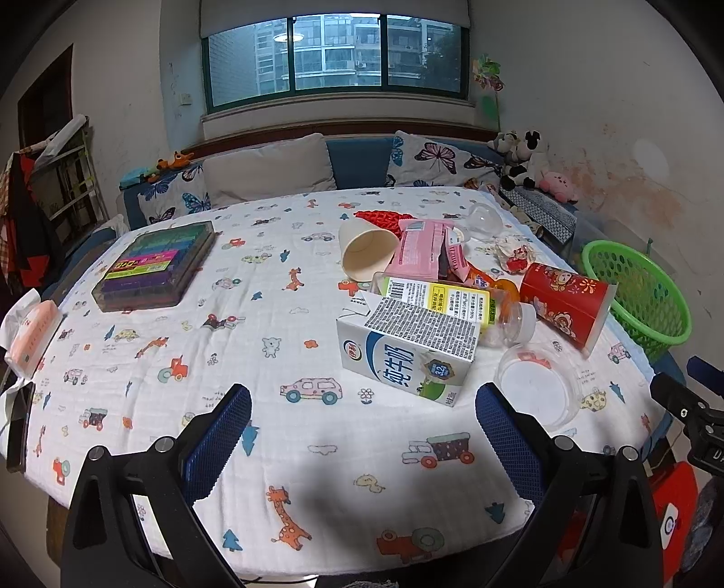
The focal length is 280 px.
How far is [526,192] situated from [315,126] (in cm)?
120.8

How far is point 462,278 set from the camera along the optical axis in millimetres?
290

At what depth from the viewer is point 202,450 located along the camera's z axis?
67 mm

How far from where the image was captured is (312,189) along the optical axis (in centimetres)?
115.4

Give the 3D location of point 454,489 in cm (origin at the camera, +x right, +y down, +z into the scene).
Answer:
(6.9, 13.3, 16.5)

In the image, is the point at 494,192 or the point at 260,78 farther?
the point at 260,78

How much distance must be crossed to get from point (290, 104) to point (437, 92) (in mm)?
1127

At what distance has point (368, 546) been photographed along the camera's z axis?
0.448 ft

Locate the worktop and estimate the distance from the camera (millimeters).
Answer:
(254, 343), 278 millimeters

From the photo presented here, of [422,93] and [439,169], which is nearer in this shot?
[439,169]

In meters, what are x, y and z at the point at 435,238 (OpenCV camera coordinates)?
(0.088, -0.083, 0.316)

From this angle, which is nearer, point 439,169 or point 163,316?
point 163,316

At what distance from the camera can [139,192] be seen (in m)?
1.05

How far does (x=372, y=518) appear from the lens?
15.3 centimetres

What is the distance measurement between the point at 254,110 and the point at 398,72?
1107mm

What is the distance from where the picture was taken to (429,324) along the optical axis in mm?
203

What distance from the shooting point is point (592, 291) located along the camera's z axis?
0.22 meters

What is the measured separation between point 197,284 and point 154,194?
118.0 centimetres
